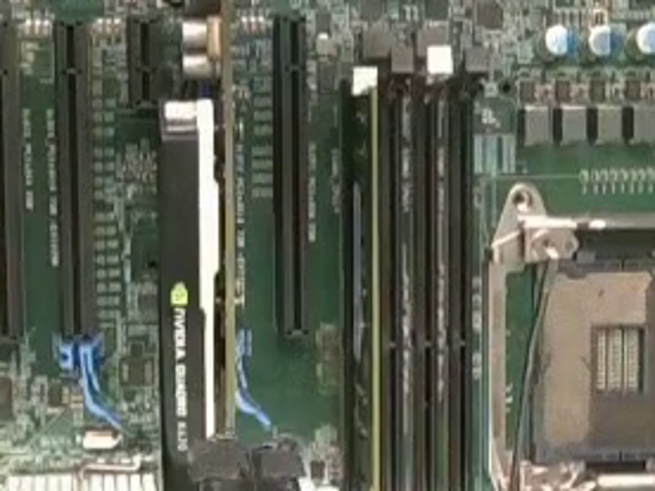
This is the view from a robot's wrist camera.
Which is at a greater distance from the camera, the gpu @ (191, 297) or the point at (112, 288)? The point at (112, 288)
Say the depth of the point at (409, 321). 27.6 centimetres
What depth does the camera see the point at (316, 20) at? 26.5 centimetres
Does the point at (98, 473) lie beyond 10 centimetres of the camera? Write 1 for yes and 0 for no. 1
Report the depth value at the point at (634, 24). 27.9 centimetres
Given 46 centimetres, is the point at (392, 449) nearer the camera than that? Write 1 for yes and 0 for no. 1
